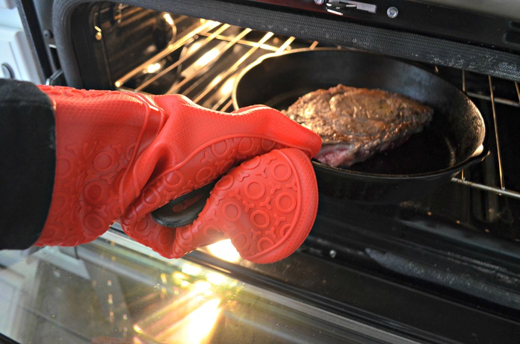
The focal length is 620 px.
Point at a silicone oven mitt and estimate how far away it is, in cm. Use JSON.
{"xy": [175, 165], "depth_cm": 49.1}
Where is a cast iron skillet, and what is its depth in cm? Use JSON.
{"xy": [378, 170], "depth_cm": 71.5}
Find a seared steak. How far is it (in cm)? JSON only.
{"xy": [358, 121], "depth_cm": 72.9}
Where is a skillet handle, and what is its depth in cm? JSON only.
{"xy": [186, 213], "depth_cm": 52.7}
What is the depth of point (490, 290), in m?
0.614
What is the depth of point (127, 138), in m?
0.491
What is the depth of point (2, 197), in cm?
45.5
